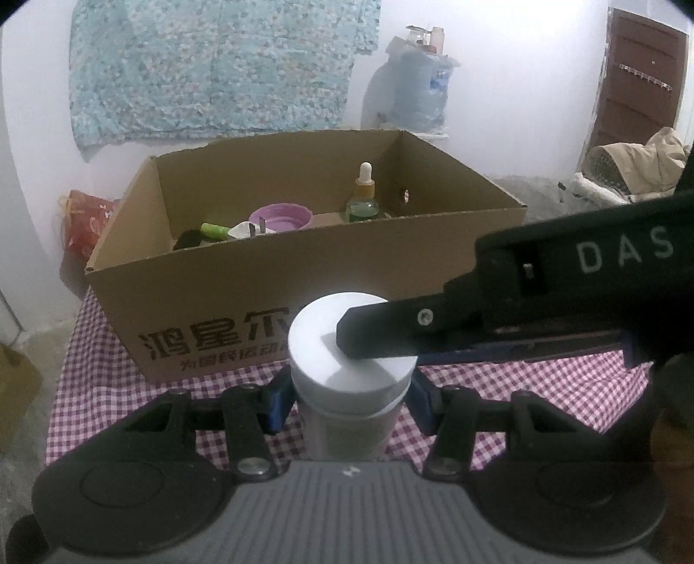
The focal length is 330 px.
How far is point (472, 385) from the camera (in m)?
0.238
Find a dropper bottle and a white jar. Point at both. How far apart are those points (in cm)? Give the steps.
Dropper bottle: pixel (362, 208), depth ≈ 30.7 cm
White jar: pixel (350, 402), depth ≈ 9.8 cm
Offset across the image ≈ 11.9 cm
Depth offset = 30.7 - 9.8 = 20.9 cm
Straight-line distance = √(offset across the image² + depth offset²) = √(11.9² + 20.9²) = 24.1 cm
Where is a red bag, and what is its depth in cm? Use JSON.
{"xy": [87, 214], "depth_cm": 74.6}
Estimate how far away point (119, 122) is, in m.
0.979
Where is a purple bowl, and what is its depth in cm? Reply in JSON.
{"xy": [280, 216], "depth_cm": 37.4}
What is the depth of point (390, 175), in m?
0.407
